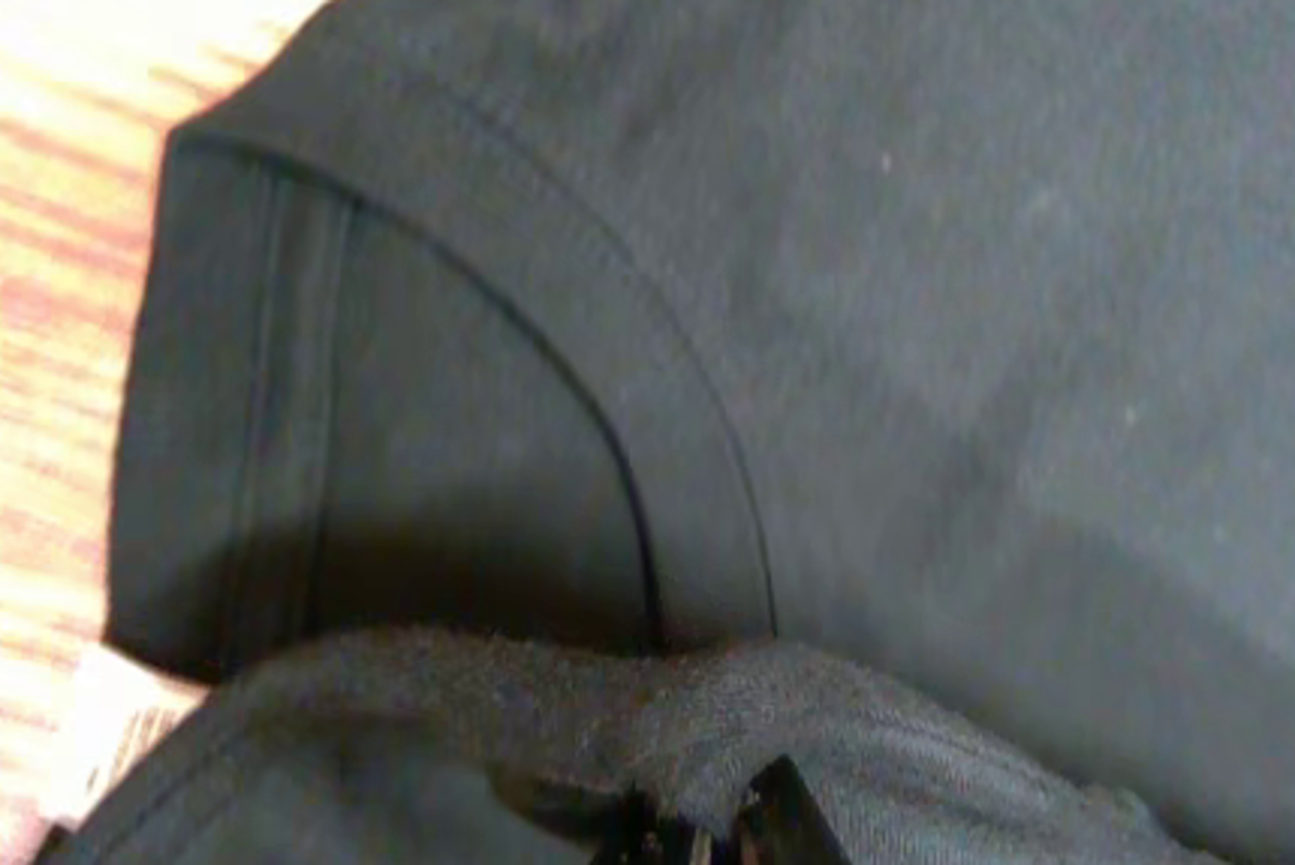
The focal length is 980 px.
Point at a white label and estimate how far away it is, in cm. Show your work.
Position in the image: (134, 703)
Edges: (84, 819), (147, 666)
Size in the image = sqrt((147 - 84)^2 + (819 - 666)^2) = 165 px
Real size: about 2.5 cm
Depth = focal length * real size / size in the image = 980 * 2.5 / 165 = 14.8 cm
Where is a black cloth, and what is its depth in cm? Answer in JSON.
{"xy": [983, 284], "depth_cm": 17.7}
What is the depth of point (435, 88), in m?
0.150
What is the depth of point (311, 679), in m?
0.142
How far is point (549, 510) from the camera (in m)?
0.160
